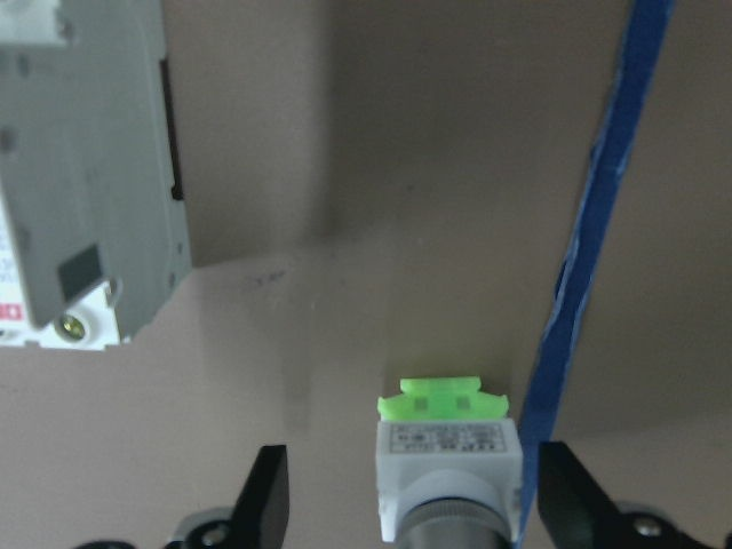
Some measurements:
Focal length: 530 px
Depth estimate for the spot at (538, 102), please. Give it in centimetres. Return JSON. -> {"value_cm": 13.1}
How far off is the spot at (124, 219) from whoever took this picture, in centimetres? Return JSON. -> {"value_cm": 11.3}
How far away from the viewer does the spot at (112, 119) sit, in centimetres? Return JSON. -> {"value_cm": 10.8}
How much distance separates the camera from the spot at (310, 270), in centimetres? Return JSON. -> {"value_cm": 15.1}
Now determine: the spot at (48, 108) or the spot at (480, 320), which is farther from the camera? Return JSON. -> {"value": "spot at (480, 320)"}
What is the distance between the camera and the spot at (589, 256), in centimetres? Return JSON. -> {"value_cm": 14.5}
